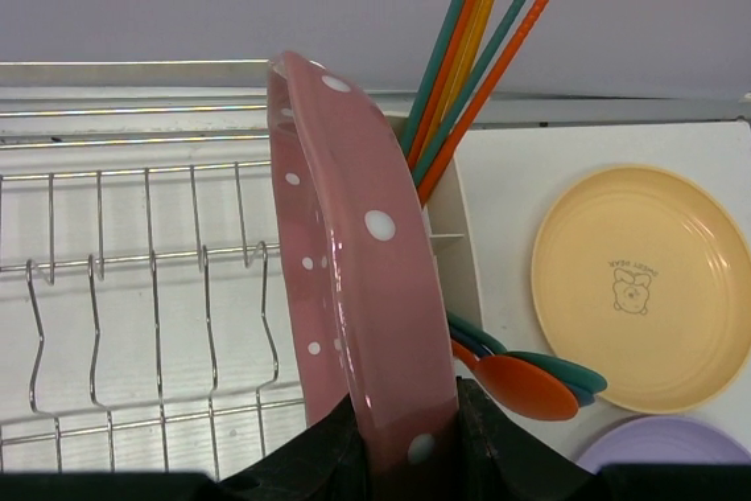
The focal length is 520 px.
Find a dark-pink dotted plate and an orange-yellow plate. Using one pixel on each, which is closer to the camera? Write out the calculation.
Dark-pink dotted plate: at (364, 300), depth ~ 10.7 cm
Orange-yellow plate: at (643, 274), depth ~ 42.8 cm
Depths: 10.7 < 42.8
Closer to the camera: dark-pink dotted plate
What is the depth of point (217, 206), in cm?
37.6
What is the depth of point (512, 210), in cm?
42.0
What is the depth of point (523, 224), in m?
0.420
